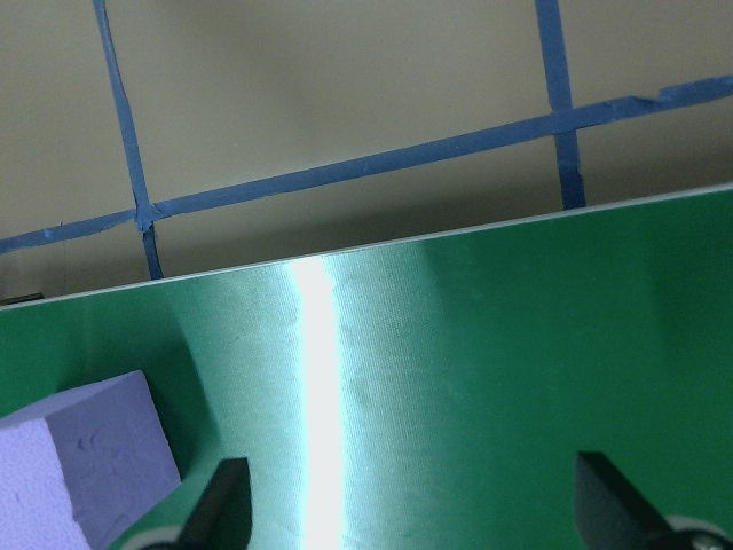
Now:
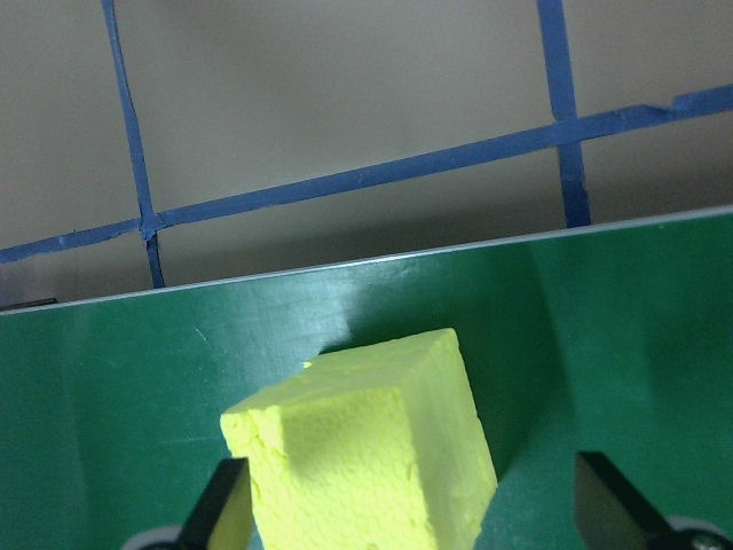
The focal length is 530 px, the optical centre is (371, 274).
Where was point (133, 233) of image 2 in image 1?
[127, 224]
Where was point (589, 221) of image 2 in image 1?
[583, 203]
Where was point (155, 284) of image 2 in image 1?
[152, 275]
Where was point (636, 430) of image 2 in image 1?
[644, 389]
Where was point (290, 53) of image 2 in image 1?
[291, 44]
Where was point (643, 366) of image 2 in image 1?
[650, 331]
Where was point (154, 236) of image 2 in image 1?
[150, 227]
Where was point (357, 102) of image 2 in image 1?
[360, 93]
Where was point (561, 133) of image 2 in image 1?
[557, 122]
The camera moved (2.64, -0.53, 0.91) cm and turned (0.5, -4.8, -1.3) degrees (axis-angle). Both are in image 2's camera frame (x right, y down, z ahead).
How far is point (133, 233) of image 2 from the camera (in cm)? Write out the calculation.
In image 1: (127, 224)
Lens distortion: small
With the camera's turn undone = (127, 224) rotated by (-0.5, 4.8, 1.3) degrees = (180, 225)
Disparity in x = 180 - 133 = 47 px
Pixels from centre = 180 - 371 = -191 px
Depth = (focal length · move right - pixels from centre · move ahead) / disparity = (530 · 2.64 - (-191) · 0.91) / 47 = (1399.2 - (-173.81)) / 47 = 1573.01 / 47 = 33.5 cm
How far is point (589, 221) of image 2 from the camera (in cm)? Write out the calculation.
In image 1: (583, 203)
Lens distortion: small
With the camera's turn undone = (583, 203) rotated by (-0.5, 4.8, 1.3) degrees = (638, 211)
Disparity in x = 638 - 589 = 49 px
Pixels from centre = 638 - 371 = 267 px
Depth = (focal length · move right - pixels from centre · move ahead) / disparity = (530 · 2.64 - 267 · 0.91) / 49 = (1399.2 - 242.97) / 49 = 1156.23 / 49 = 23.6 cm
